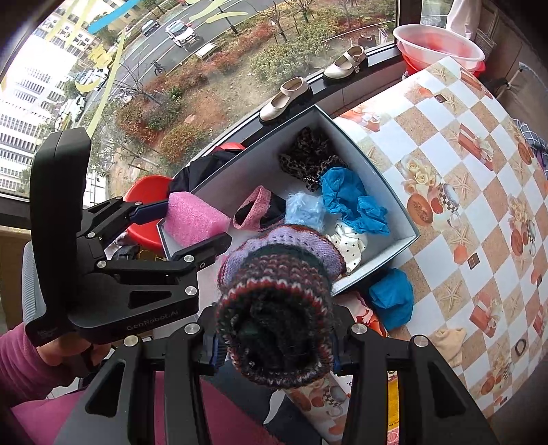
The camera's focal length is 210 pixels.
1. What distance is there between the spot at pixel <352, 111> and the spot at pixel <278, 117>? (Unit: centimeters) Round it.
50 centimeters
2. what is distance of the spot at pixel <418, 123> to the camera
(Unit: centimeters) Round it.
27 centimeters
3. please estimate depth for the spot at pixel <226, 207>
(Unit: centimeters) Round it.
36 centimeters
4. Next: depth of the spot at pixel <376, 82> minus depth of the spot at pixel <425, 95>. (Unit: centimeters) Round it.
50 centimeters
